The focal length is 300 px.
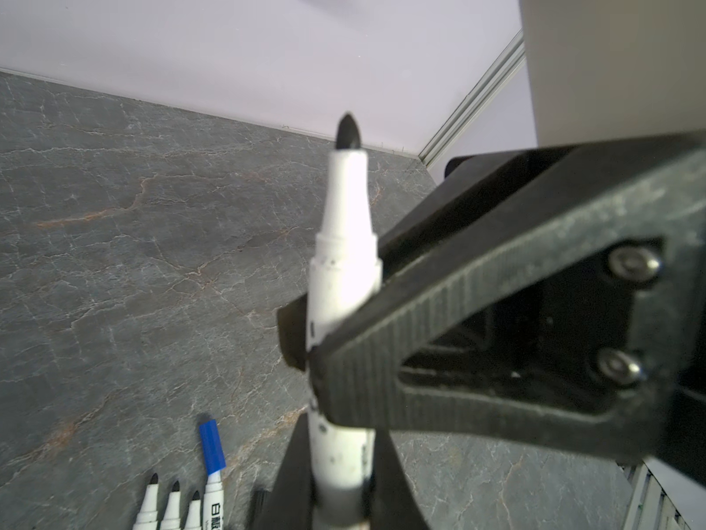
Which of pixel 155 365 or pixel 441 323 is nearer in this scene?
pixel 441 323

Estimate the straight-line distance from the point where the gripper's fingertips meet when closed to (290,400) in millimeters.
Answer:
210

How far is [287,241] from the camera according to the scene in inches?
15.13

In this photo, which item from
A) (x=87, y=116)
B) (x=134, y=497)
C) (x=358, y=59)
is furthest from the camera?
(x=358, y=59)

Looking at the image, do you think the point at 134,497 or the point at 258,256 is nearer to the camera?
the point at 134,497

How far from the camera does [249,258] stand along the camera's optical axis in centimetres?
33.9

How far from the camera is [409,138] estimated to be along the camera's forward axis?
0.739 meters

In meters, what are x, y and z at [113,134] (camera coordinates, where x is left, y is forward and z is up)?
(0.277, 0.324, 0.140)

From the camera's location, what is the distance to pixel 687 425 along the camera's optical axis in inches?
2.73

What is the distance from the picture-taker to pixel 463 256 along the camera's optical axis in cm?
5.6

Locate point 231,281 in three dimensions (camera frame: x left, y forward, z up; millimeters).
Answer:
(131, 313, -16)

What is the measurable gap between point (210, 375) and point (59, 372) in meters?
0.104

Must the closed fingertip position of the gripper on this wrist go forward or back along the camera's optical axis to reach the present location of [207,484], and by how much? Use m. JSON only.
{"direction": "forward", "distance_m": 0.118}

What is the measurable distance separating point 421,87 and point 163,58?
0.476 meters

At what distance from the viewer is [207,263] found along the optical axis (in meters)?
0.307

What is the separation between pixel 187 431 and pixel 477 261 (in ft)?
0.858

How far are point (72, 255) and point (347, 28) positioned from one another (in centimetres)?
46.3

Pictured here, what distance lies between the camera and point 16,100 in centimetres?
28.3

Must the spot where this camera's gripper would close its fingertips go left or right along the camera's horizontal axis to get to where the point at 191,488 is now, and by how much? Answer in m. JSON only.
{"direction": "left", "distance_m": 0.112}

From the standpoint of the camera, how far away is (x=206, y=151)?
0.389m

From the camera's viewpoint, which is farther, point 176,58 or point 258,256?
point 176,58

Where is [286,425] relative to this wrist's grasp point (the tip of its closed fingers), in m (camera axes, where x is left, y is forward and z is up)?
(0.055, 0.176, -0.087)

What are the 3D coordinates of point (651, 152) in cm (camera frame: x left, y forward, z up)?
(-5.4, 5.8, 1.9)

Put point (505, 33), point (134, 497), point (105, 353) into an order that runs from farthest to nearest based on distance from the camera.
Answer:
point (505, 33) > point (105, 353) > point (134, 497)

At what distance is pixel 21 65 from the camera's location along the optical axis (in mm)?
307

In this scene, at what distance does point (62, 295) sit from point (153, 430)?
0.127m

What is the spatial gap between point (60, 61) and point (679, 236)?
53.1 cm
